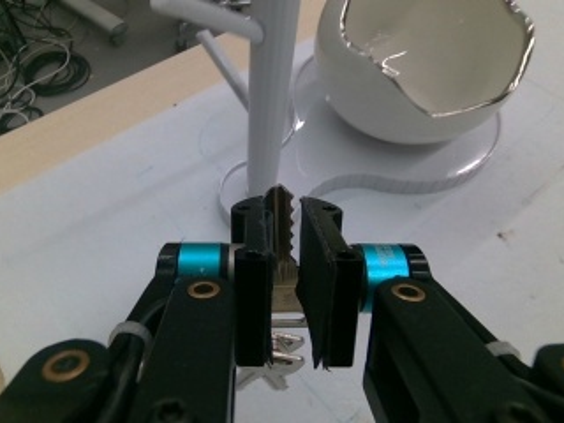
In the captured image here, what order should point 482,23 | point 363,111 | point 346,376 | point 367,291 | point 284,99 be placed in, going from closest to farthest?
point 367,291
point 284,99
point 346,376
point 363,111
point 482,23

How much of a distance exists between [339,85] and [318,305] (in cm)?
19.4

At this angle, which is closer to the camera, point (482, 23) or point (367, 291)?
point (367, 291)

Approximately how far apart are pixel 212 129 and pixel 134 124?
2.54 inches

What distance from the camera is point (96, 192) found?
0.264 metres

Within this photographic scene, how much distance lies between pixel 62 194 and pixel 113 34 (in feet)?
4.362

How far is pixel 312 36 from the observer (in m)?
0.392

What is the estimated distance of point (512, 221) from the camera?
283 millimetres

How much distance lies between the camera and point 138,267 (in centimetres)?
23.6

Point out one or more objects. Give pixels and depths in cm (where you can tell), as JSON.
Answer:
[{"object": "white stand post", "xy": [267, 97], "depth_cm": 18.4}, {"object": "egg-shaped white bowl", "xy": [423, 71], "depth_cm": 30.6}, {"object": "key", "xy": [281, 226]}]

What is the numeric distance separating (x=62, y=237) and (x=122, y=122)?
12.9 cm

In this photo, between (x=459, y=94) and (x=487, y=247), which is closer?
(x=487, y=247)

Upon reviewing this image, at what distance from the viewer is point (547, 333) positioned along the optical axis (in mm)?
241

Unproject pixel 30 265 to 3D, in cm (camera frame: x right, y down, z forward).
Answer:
(-16.1, 3.5, 23.0)

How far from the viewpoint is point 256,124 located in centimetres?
20.1

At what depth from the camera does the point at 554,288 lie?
0.846 feet

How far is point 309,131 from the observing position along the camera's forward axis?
29.6 centimetres

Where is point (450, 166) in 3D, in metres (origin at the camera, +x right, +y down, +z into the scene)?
(0.121, -0.033, 0.289)
